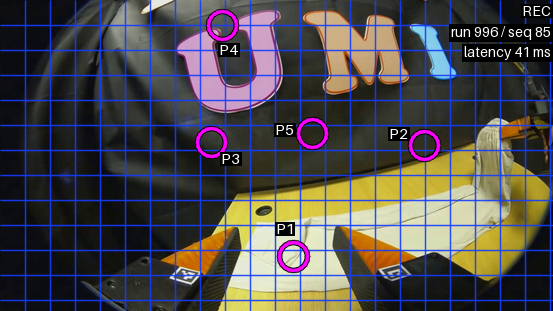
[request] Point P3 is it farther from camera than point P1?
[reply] Yes
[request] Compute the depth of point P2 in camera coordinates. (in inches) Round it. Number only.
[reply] 20
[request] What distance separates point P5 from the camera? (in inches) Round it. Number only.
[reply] 20
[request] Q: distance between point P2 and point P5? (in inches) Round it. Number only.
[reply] 17
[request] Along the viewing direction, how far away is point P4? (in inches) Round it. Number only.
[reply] 15
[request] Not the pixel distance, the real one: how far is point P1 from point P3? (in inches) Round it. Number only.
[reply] 16
